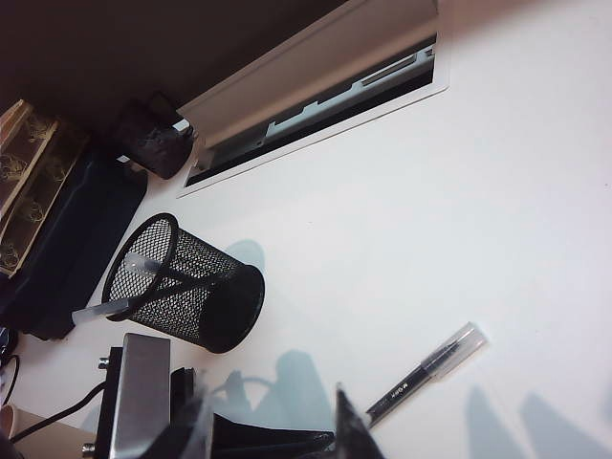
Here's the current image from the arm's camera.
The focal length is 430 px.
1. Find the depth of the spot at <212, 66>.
56.8 cm
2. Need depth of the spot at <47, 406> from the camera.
54.8 cm
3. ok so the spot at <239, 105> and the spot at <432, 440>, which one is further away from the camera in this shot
the spot at <239, 105>
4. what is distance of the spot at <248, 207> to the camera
46.8 cm
